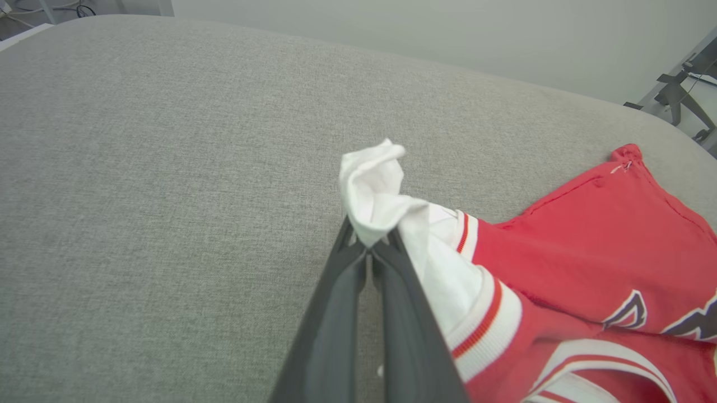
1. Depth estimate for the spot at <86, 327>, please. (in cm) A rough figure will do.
13 centimetres from the camera.
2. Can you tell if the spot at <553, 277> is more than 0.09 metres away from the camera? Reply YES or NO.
YES
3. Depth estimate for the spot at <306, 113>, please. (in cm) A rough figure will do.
Approximately 25 centimetres.
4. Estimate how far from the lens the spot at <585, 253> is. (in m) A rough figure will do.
It's about 0.19 metres away.
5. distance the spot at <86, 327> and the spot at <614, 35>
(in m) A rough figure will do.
That's roughly 0.93 metres.
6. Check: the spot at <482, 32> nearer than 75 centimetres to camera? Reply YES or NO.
YES
